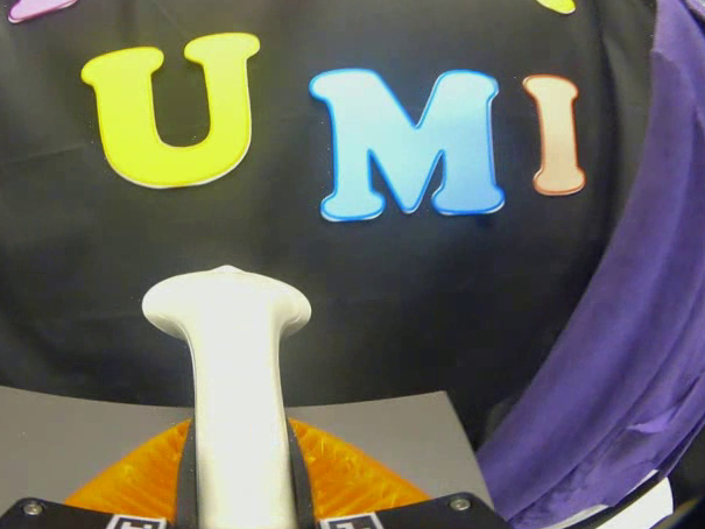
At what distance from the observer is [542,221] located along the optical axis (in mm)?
873

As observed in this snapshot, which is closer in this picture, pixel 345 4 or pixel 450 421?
pixel 450 421

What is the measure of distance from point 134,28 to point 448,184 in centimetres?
71.7

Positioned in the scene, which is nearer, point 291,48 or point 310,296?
point 291,48

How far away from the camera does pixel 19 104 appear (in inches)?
17.58

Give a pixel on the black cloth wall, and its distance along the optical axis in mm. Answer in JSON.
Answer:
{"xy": [12, 199], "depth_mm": 508}

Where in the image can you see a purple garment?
(677, 293)

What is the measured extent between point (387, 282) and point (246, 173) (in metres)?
0.40

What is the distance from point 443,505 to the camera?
0.241 feet

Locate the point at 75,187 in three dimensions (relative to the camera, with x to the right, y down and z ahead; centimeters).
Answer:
(-51.2, -17.4, 56.8)

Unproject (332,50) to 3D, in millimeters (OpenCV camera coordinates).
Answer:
(-8, -462, 624)

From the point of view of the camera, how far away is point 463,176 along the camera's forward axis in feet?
2.55

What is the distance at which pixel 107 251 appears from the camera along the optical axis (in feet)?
2.11

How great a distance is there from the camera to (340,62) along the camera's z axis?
636 millimetres

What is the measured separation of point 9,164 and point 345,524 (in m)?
0.81

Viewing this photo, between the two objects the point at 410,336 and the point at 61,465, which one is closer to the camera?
the point at 61,465

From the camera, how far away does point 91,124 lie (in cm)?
53.7

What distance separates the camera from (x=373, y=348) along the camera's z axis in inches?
36.42

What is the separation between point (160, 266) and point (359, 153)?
0.48m

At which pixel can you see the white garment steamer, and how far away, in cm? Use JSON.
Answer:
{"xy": [233, 409], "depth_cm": 11.6}
